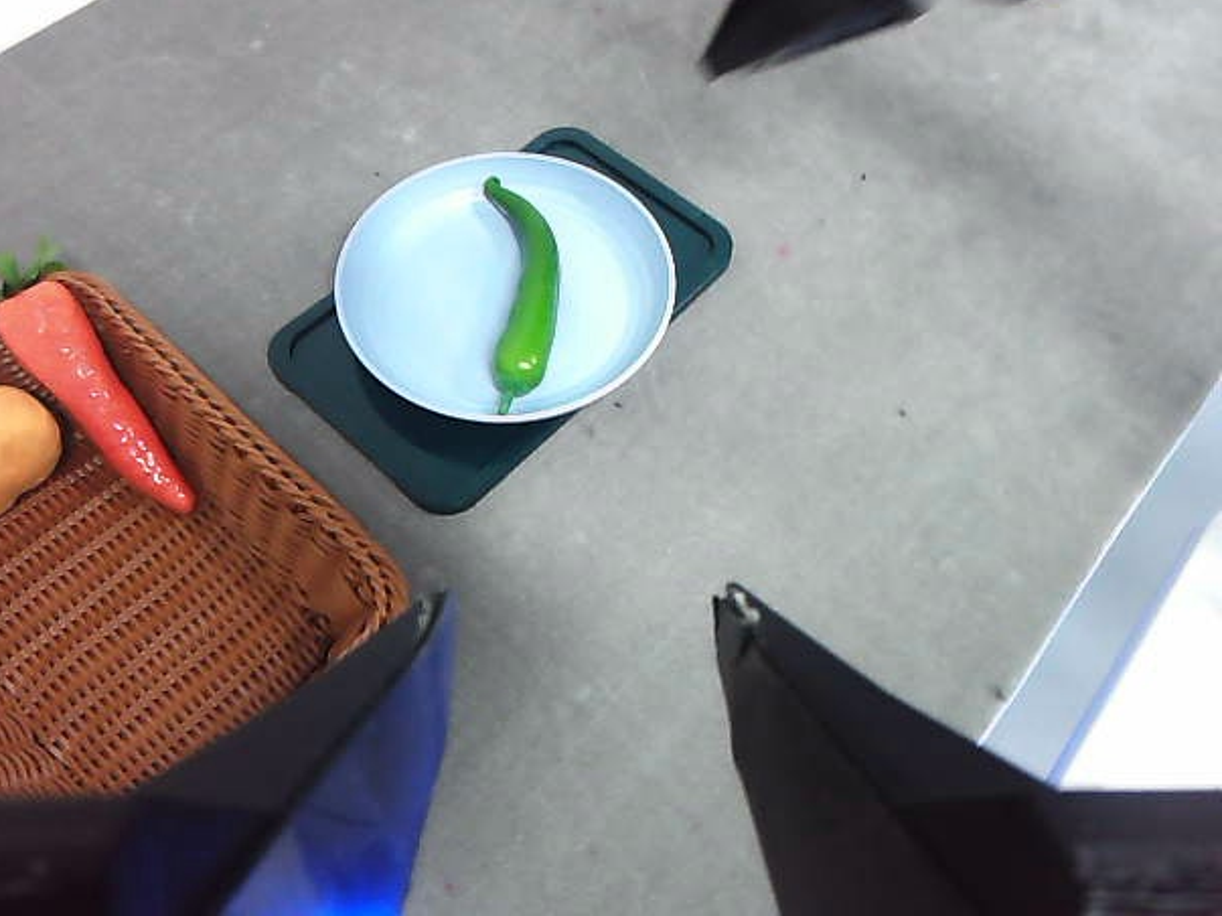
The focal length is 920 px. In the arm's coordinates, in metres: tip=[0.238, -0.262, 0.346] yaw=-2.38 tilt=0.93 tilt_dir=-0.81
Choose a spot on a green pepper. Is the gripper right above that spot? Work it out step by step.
Green pepper: at (521, 357)
Spot straight below the gripper: (593, 892)
Offset right in the picture ≈ -0.038 m
Offset up in the picture ≈ 0.263 m
Picture right, in the arm's axes = (cos(yaw), sin(yaw)) = (cos(-2.38), sin(-2.38)) = (-0.724, -0.690)
Picture up, in the arm's axes = (-sin(yaw), cos(yaw)) = (0.690, -0.724)
Move = offset right × picture right + offset up × picture up = -0.038 × (-0.724, -0.690) + 0.263 × (0.690, -0.724) = (0.209, -0.164) m
Goal = tip + move = (0.238, -0.262) + (0.209, -0.164) = (0.447, -0.426) m
Distance to move = √(0.209² + (-0.164)²) = 0.266 m
Lined up (within 0.02 m)? 0.266 ≥ 0.02, so no
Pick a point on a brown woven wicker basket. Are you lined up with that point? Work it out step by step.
Brown woven wicker basket: at (108, 631)
Spot straight below the gripper: (593, 892)
Offset right in the picture ≈ -0.235 m
Offset up in the picture ≈ 0.113 m
Picture right, in the arm's axes = (cos(yaw), sin(yaw)) = (cos(-2.38), sin(-2.38)) = (-0.724, -0.690)
Picture up, in the arm's axes = (-sin(yaw), cos(yaw)) = (0.690, -0.724)
Move = offset right × picture right + offset up × picture up = -0.235 × (-0.724, -0.690) + 0.113 × (0.690, -0.724) = (0.248, 0.080) m
Goal = tip + move = (0.238, -0.262) + (0.248, 0.080) = (0.486, -0.182) m
Distance to move = √(0.248² + 0.080²) = 0.261 m
Lined up (within 0.02 m)? 0.261 ≥ 0.02, so no
